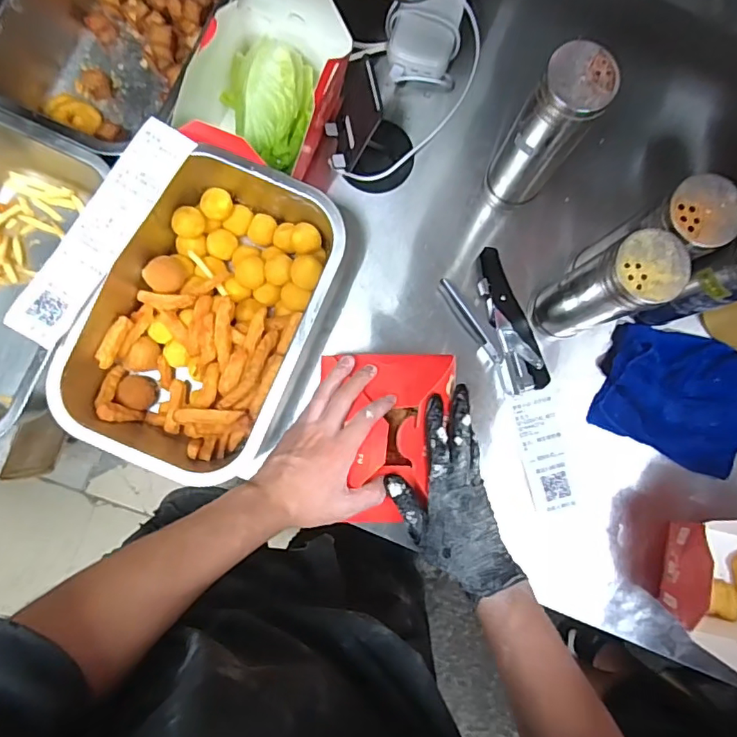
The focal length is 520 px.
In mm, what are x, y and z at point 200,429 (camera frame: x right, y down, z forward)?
(-178, 65, 558)

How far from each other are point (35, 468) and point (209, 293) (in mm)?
736

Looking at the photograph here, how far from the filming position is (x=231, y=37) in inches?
22.95

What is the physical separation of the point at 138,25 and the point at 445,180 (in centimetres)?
58.4

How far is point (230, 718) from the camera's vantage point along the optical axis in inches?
10.39

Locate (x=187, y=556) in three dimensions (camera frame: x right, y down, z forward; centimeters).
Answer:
(-12.9, 13.4, 37.5)

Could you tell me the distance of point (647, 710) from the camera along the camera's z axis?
80.6cm

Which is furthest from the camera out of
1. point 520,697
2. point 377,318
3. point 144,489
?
point 144,489

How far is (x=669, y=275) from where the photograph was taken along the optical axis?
421 millimetres

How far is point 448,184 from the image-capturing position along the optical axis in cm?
102.2

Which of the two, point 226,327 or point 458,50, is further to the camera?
point 458,50

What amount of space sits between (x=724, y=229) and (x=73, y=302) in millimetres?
582

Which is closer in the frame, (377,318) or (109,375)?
(109,375)

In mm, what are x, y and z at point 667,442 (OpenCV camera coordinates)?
(342, 85, 600)

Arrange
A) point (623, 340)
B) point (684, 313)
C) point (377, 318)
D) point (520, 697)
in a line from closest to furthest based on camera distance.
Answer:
point (520, 697) → point (684, 313) → point (623, 340) → point (377, 318)

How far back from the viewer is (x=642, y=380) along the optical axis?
59.3cm

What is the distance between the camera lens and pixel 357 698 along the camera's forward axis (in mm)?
351

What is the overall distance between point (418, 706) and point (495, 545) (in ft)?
0.55

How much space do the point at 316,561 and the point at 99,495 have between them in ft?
3.49

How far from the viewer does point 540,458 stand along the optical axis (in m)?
0.60

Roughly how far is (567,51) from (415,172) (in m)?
0.63

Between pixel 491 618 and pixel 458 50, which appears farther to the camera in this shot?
pixel 458 50

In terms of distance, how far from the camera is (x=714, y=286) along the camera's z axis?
481mm
